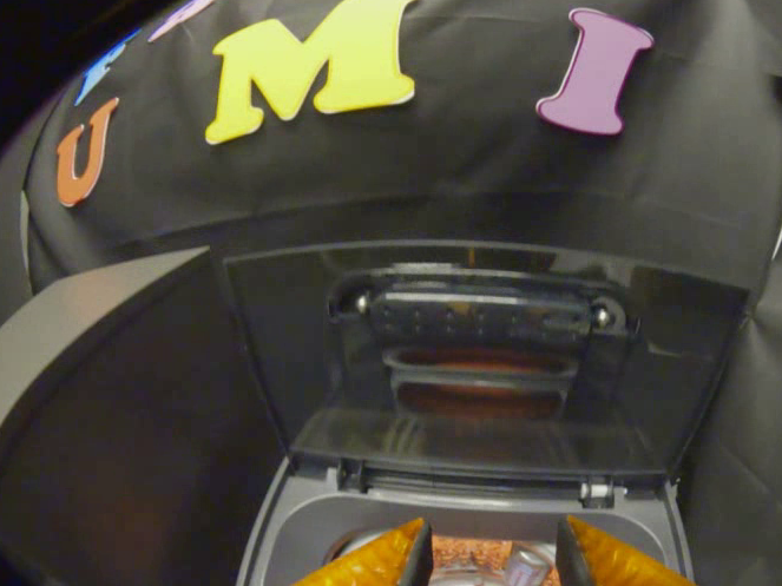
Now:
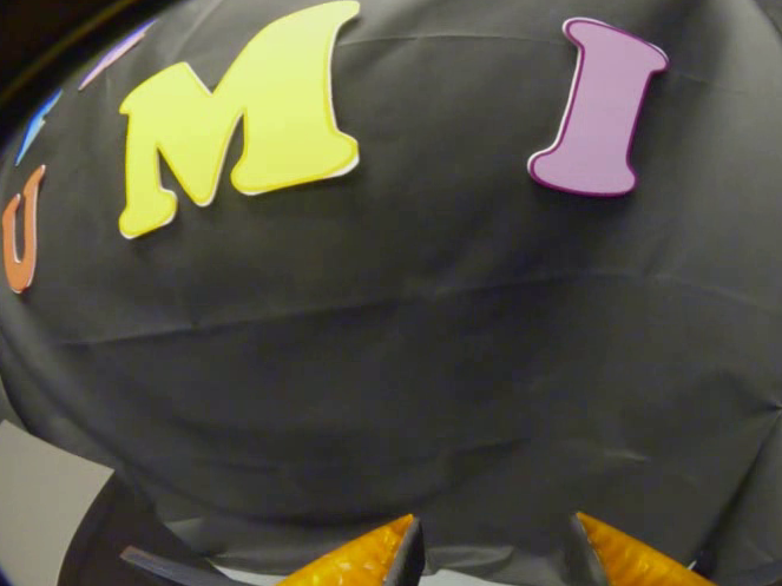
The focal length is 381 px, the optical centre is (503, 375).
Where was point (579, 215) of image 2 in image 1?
[576, 147]
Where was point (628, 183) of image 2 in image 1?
[616, 127]
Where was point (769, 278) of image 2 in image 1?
[731, 205]
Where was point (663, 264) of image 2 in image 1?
[641, 187]
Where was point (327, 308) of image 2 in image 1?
[373, 201]
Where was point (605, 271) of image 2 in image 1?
[594, 188]
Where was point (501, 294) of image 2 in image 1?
[512, 198]
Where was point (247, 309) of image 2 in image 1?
[305, 201]
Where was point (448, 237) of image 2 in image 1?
[476, 154]
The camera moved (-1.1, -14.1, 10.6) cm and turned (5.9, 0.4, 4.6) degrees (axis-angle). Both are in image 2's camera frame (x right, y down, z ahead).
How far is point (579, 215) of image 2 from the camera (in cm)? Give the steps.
In image 1: (576, 147)
Lens distortion: too large to triangulate
Depth ~ 39.1 cm
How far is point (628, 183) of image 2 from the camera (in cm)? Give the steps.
In image 1: (616, 127)
Lens distortion: too large to triangulate
Depth ~ 36.8 cm
